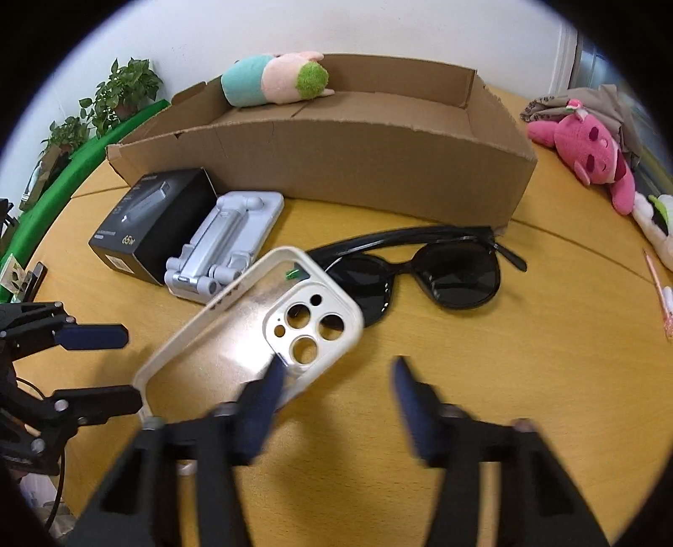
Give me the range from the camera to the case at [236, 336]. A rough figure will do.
0.15 meters

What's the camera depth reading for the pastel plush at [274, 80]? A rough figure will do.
0.28 meters

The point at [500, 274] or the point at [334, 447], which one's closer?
the point at [334, 447]

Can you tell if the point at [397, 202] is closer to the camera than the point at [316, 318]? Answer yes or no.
no

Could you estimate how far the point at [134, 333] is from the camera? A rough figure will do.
0.15 meters

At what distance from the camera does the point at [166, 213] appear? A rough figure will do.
0.16 meters

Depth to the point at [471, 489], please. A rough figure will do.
0.04 meters

